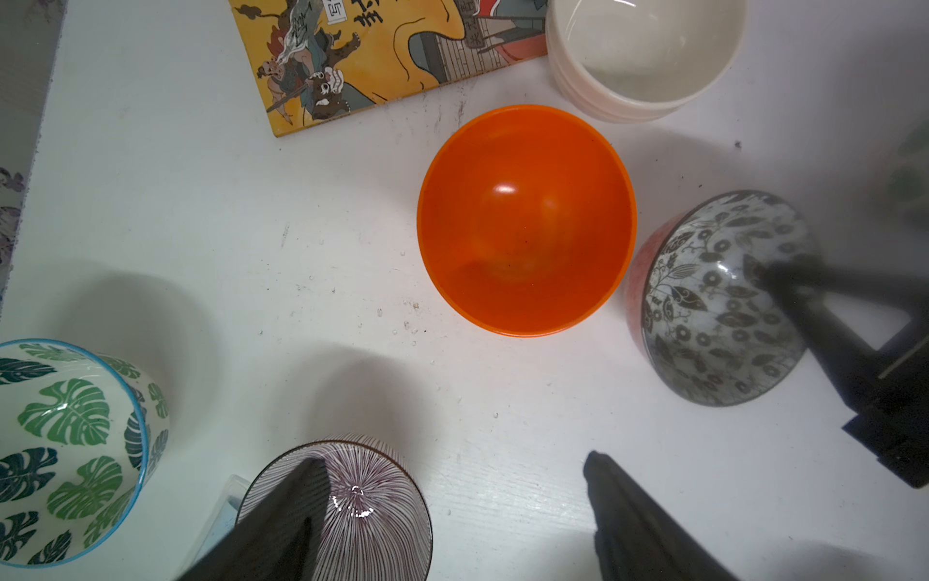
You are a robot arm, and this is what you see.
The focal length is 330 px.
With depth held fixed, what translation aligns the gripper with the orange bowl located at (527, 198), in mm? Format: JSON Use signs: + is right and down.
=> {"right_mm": 46, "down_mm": -39}
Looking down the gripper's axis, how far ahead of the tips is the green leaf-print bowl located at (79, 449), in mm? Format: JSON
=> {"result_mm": 91}
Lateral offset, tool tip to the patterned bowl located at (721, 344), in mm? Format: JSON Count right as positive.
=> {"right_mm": 179}
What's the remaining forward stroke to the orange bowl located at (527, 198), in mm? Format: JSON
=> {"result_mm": 156}
